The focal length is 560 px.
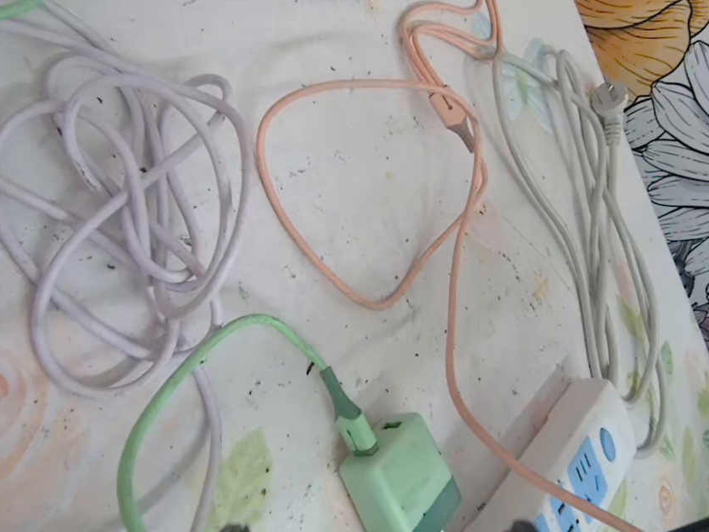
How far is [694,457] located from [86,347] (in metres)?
0.52

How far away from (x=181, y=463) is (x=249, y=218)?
96 millimetres

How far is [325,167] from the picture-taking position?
0.29 meters

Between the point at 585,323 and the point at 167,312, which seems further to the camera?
the point at 585,323

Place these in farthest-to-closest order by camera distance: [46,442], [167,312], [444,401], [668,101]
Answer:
1. [668,101]
2. [444,401]
3. [167,312]
4. [46,442]

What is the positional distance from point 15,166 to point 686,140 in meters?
0.63

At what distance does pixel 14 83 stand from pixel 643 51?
0.60 m

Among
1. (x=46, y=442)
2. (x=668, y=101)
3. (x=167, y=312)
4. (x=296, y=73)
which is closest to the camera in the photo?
(x=46, y=442)

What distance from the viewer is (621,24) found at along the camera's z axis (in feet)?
1.95

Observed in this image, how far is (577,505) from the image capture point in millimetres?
285

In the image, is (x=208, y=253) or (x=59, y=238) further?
(x=208, y=253)

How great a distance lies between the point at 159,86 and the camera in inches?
9.20

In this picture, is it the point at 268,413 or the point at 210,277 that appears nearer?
the point at 210,277

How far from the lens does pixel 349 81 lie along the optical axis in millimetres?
306

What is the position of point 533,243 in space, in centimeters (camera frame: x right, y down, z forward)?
(12.9, -1.6, 39.9)

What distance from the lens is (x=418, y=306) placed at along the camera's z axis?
1.016ft

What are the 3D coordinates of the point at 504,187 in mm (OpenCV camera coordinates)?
(105, -52, 391)

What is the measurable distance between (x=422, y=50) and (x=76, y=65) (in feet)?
0.66

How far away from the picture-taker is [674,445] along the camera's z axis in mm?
481

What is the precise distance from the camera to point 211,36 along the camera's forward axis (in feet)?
0.85

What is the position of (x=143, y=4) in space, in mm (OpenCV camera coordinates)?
(-89, -104, 239)

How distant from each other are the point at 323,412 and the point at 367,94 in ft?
0.54

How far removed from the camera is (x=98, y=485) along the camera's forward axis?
195 mm
